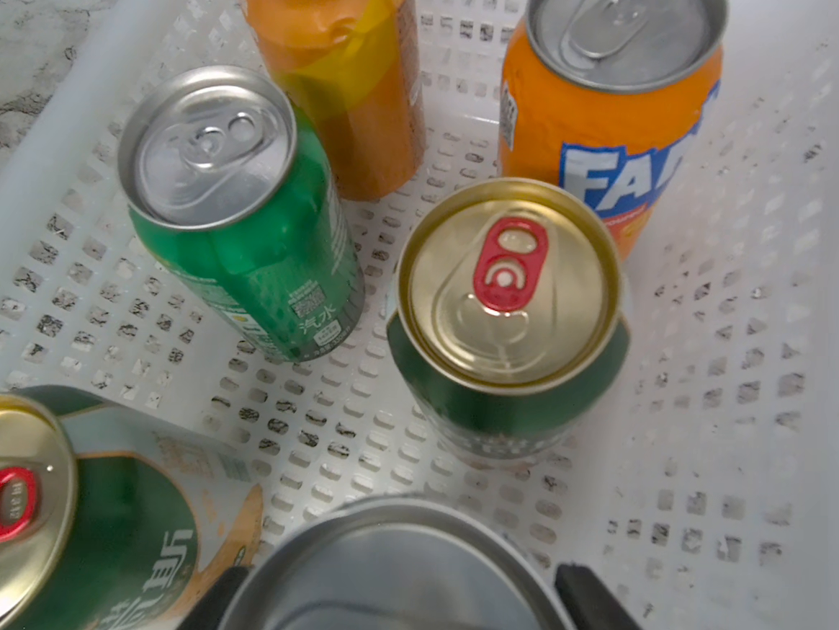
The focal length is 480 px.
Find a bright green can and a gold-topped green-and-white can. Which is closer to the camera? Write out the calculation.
Bright green can: at (253, 239), depth ≈ 13.8 cm
Gold-topped green-and-white can: at (508, 375), depth ≈ 10.8 cm
Comparison: 10.8 < 13.8
Closer: gold-topped green-and-white can
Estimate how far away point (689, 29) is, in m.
0.131
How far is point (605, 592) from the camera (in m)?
0.086
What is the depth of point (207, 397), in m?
0.238
